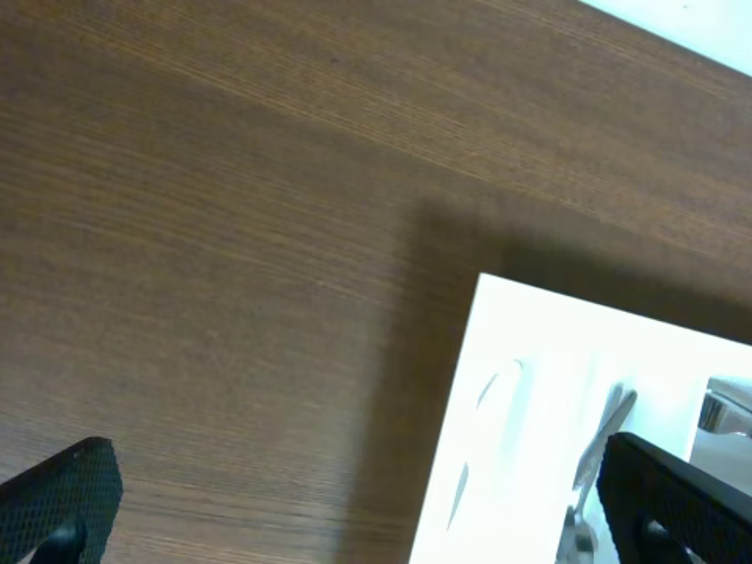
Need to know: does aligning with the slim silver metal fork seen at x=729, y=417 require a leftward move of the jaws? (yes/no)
No
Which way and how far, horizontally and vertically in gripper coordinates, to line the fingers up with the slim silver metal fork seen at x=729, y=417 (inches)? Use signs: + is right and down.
11.3, 7.8
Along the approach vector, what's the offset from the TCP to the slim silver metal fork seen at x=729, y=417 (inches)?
9.4
